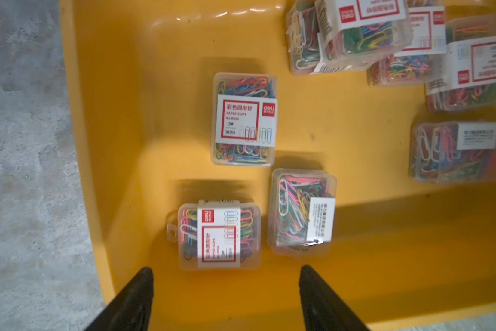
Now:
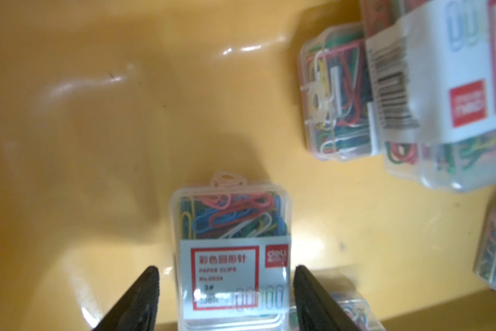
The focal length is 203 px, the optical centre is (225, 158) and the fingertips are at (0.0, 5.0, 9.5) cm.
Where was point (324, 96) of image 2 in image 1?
[296, 33]
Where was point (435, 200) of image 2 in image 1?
[372, 114]
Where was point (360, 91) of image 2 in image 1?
[315, 32]
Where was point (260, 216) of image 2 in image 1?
[261, 91]
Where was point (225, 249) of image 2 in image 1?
[241, 102]
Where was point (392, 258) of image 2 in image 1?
[346, 152]
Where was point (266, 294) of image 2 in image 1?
[262, 132]
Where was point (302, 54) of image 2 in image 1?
[287, 16]
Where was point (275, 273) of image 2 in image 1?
[267, 120]
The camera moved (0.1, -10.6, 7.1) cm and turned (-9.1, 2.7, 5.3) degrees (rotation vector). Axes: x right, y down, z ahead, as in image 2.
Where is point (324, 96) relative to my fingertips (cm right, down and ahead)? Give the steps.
In image 1: (296, 33)
Lens distortion: small, but non-square pixels can throw off triangulation
Estimated depth ≈ 8.3 cm
Right of the camera = (x − centre x) × depth ÷ focal length = (324 − 225) × 8.3 ÷ 203 = 4.0 cm
Down from the camera = (y − centre y) × depth ÷ focal length = (96 − 158) × 8.3 ÷ 203 = -2.5 cm
From the fingertips = (right, down, depth) − fingertips = (4.0, -2.5, 8.3) − (0.0, 5.0, 9.5) = (4.0, -7.5, -1.2) cm
Between the fingers? no
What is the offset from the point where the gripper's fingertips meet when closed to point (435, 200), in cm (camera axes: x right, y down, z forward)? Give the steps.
In image 1: (372, 114)
Lens distortion: small
With the camera's turn undone = (372, 114) rotated by (9.1, -2.7, -5.3) degrees = (359, 67)
Parallax in y = 67 − 200 = -133 px
Pixels from centre = 67 − 158 = -91 px
Depth = (focal length × move down − pixels from centre × move ahead) ÷ parallax = (203 × (-10.6) − (-91) × 7.1) ÷ (-133) = (-2151.8 − (-646.1)) ÷ (-133) = -1505.7 ÷ (-133) = 11.3 cm
Right of the camera = (x − centre x) × depth ÷ focal length = (435 − 225) × 11.3 ÷ 203 = 11.7 cm
Down from the camera = (y − centre y) × depth ÷ focal length = (200 − 158) × 11.3 ÷ 203 = 2.3 cm
From the fingertips = (right, down, depth) − fingertips = (11.7, 2.3, 11.3) − (0.0, 5.0, 9.5) = (11.7, -2.7, 1.8) cm
Between the fingers? no
